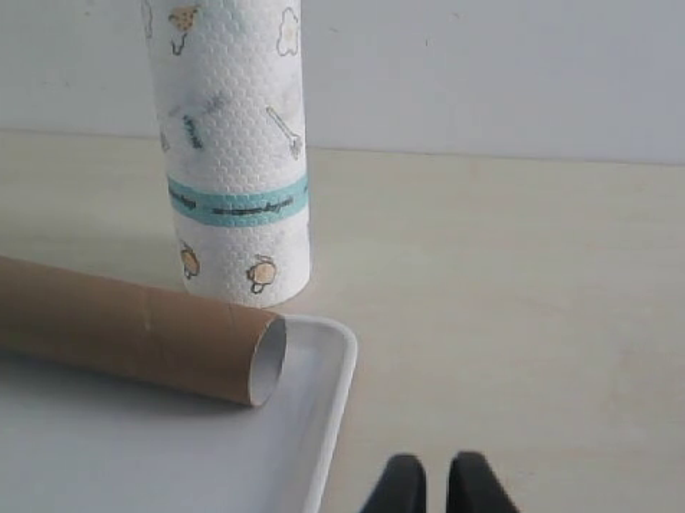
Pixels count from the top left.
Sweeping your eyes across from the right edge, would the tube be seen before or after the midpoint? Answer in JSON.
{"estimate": "after"}
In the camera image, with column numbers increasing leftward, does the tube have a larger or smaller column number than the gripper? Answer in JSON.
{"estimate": "larger"}
